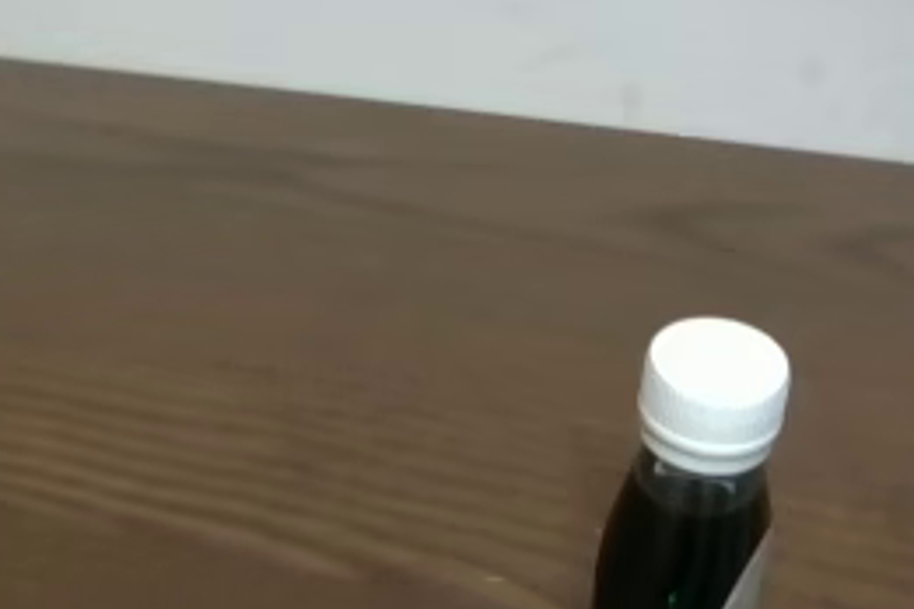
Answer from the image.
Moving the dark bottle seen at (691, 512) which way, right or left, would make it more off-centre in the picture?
right
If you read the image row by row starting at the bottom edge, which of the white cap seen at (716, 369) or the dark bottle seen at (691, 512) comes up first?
the dark bottle
